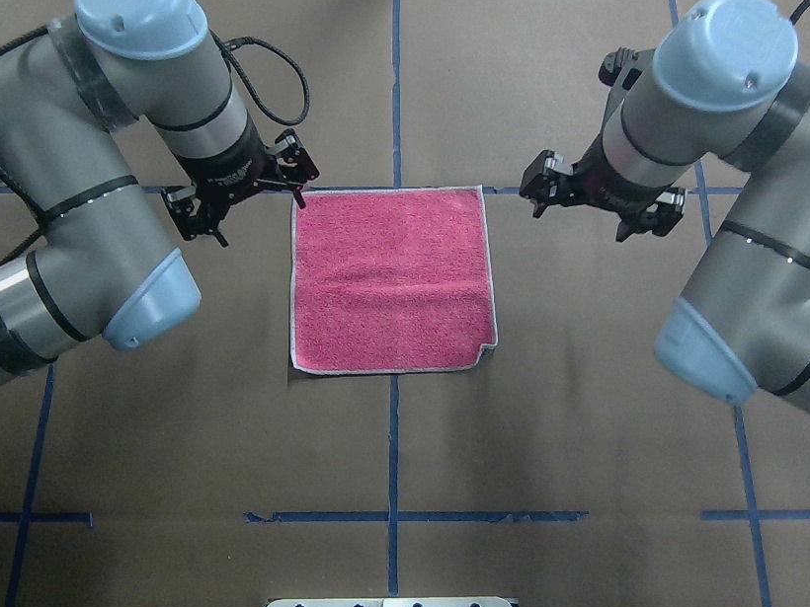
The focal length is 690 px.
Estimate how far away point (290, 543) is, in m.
0.745
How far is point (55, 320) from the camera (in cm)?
47.8
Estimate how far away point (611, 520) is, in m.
0.758
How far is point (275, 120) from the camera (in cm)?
93.1
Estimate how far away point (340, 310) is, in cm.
83.8
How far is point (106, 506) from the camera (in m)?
0.759
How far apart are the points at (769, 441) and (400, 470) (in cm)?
42.2
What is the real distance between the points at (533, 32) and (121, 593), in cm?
87.3
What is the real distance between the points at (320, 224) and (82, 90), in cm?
42.3
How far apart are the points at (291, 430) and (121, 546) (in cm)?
21.3
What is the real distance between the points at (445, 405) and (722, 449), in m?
0.319
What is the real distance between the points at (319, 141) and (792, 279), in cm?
62.9
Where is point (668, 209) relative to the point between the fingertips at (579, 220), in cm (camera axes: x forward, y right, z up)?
-9.4, 6.0, 0.3
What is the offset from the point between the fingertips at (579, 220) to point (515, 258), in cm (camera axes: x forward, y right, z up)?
12.4, -5.0, -3.8
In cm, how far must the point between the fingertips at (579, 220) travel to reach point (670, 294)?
19.6
